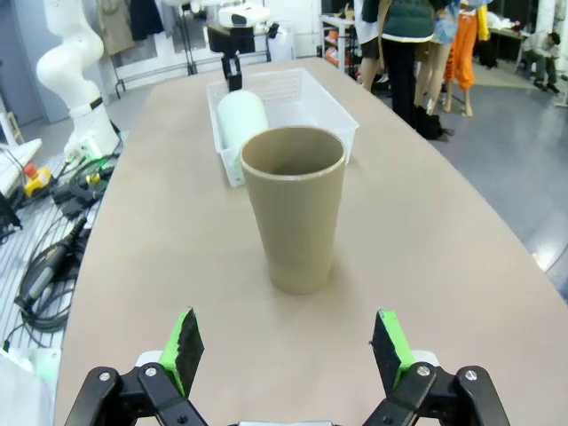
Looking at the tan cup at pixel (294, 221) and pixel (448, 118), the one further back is pixel (448, 118).
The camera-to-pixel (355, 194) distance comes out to 17.8 inches.
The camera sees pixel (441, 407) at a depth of 3.3 inches.
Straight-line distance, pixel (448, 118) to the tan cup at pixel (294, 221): 110.5 inches.
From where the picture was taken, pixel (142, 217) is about 17.7 inches away.
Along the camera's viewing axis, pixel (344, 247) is 15.0 inches out.
